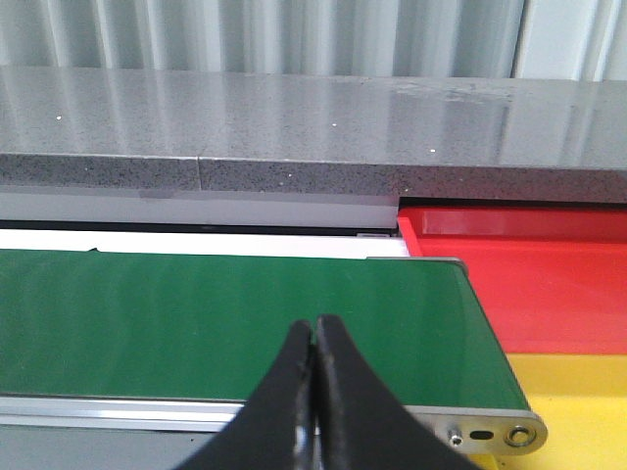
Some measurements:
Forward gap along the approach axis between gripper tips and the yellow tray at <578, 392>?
17.2 cm or so.

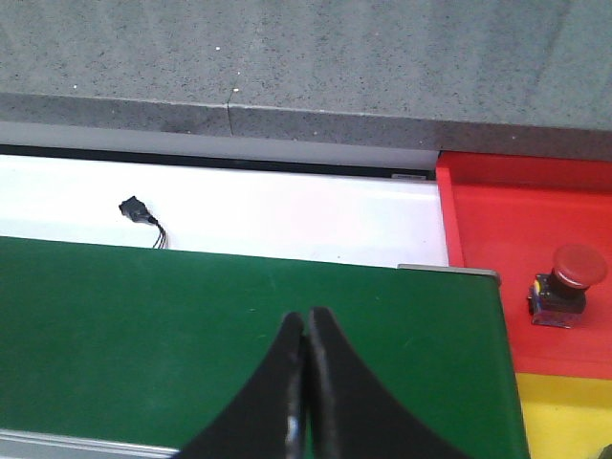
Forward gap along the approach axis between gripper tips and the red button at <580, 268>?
22.0 cm or so.

